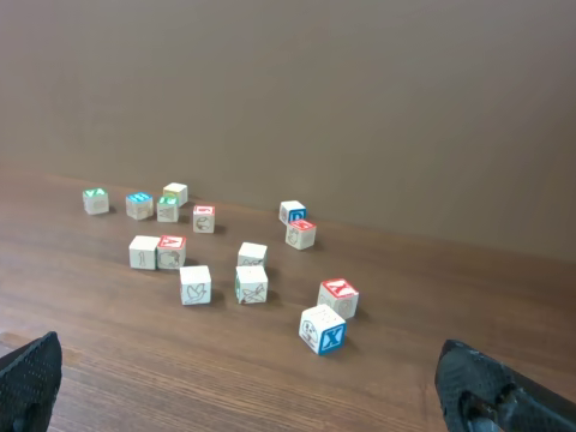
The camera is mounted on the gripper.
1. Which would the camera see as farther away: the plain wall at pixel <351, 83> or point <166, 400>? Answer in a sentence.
For the plain wall at pixel <351, 83> versus point <166, 400>, the deeper object is the plain wall at pixel <351, 83>.
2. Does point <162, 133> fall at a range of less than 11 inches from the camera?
nope
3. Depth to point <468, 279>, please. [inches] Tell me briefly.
Point <468, 279> has a depth from the camera of 20.5 inches.
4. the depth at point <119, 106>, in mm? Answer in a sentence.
Seen from the camera, point <119, 106> lies at a depth of 627 millimeters.
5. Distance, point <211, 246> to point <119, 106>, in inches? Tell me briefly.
The 3D distance between point <211, 246> and point <119, 106> comes to 12.1 inches.
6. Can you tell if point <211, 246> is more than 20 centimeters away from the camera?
yep
